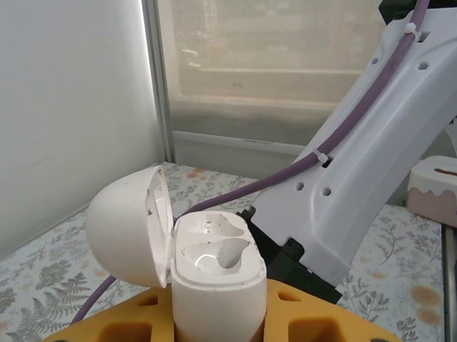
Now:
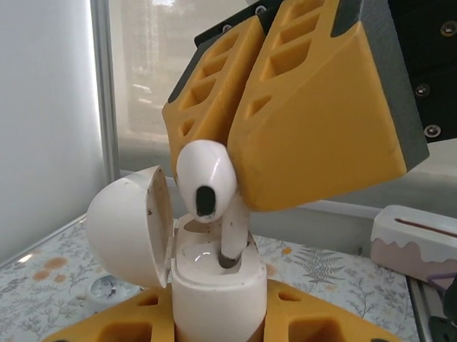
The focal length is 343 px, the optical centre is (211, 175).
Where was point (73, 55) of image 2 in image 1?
[126, 27]
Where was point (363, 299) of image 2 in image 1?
[392, 242]
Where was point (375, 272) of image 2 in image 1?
[409, 220]
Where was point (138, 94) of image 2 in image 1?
[188, 59]
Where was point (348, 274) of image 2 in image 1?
[381, 221]
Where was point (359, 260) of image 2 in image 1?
[396, 209]
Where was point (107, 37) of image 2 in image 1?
[155, 6]
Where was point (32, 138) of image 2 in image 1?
[95, 103]
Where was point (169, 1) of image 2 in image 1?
out of view
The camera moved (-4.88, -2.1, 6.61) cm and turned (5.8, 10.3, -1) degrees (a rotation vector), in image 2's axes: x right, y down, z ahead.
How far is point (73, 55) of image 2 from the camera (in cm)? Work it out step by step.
Match in image 1: (126, 27)
Lens distortion: small
Corrected for the turn = (126, 27) rotated by (-5.8, -10.3, 1) degrees = (64, 57)
Disparity in x = 64 - 73 = -9 px, too small to triangulate
Depth ≈ 79.6 cm
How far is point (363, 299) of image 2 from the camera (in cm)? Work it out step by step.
Match in image 1: (392, 242)
Lens distortion: small
Corrected for the turn = (392, 242) rotated by (-5.8, -10.3, 1) degrees = (321, 275)
Disparity in x = 321 - 363 = -42 px
Pixels from centre = 321 - 211 = 110 px
Depth = (focal length · move right - pixels from centre · move ahead) / disparity = (343 · (-4.88) - 110 · 6.61) / (-42) = (-1673.84 - 727.1) / (-42) = -2400.94 / (-42) = 57.2 cm
